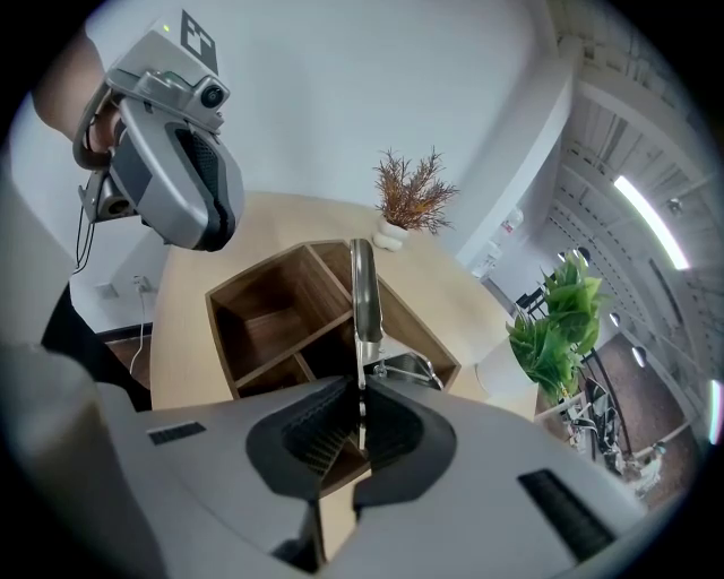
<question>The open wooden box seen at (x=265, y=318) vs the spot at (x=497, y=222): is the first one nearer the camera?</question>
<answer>Yes</answer>
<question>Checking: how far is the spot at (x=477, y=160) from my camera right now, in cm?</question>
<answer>88.7 cm</answer>
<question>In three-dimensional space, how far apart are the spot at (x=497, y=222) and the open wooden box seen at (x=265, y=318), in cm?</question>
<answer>174.7 cm</answer>
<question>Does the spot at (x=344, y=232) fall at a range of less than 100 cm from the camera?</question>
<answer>Yes</answer>
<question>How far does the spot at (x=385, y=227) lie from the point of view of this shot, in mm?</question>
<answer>471 mm</answer>
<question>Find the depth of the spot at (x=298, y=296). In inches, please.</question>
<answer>8.7 in</answer>
